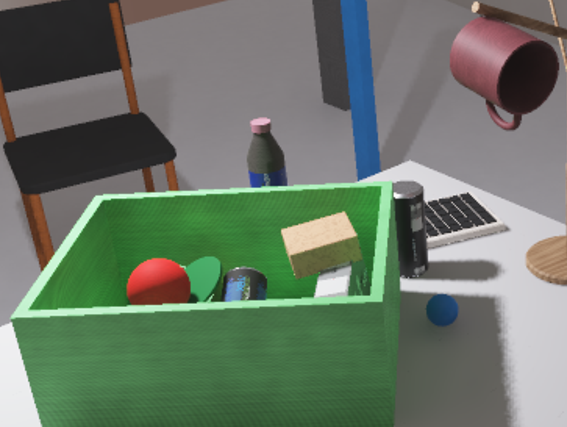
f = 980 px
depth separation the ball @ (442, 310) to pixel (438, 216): 0.3 meters
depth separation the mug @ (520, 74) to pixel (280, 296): 0.2 meters
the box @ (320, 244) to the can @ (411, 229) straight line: 0.2 meters
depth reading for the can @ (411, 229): 1.4 meters
